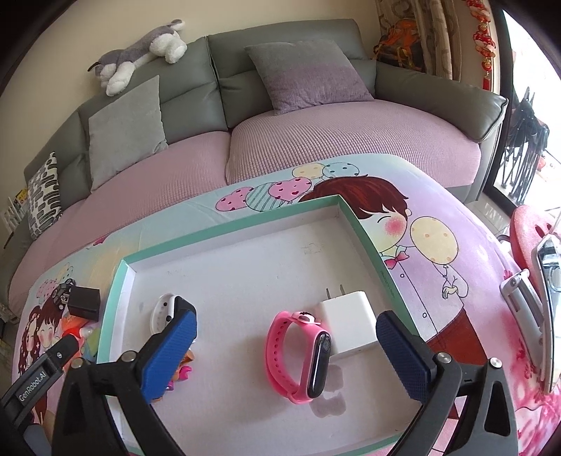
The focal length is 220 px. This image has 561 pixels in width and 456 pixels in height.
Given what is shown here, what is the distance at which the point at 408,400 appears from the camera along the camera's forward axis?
0.363 ft

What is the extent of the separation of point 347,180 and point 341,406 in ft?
0.905

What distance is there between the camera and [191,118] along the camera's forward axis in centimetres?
71.6

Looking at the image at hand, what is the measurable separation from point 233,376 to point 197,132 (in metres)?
0.896

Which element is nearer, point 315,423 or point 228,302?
point 315,423

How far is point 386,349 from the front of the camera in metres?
0.091

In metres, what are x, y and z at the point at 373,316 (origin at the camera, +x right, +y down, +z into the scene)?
(0.064, 0.049, 0.140)

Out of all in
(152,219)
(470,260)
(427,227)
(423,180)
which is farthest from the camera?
(152,219)

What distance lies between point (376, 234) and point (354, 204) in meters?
0.055

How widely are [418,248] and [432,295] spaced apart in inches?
2.12

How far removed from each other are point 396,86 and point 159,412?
3.832ft

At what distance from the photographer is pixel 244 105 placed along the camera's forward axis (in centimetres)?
72.8

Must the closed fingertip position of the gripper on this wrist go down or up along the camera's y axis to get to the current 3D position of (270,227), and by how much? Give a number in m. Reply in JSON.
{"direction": "up", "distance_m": 0.059}

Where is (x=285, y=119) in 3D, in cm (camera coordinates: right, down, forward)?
(0.2, -38.9, 57.2)

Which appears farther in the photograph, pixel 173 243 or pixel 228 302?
pixel 173 243

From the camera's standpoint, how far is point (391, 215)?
0.229 metres

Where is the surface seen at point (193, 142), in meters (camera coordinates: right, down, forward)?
(-0.324, -0.372, 0.649)

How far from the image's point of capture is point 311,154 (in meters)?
0.406

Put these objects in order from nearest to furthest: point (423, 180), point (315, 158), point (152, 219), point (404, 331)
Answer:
point (404, 331)
point (423, 180)
point (152, 219)
point (315, 158)

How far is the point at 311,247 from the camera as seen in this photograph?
0.225m

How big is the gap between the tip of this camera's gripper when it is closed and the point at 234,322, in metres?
0.078

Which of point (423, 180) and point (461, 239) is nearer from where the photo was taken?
point (461, 239)

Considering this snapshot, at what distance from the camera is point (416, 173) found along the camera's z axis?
0.287 meters

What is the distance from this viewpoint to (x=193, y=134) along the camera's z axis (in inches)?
29.45

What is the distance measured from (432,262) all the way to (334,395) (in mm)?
152

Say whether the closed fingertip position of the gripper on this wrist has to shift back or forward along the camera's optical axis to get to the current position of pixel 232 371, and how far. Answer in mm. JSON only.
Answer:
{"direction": "forward", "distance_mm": 24}

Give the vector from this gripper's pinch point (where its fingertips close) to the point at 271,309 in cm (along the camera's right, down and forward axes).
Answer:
(-1.3, 1.9, 5.7)
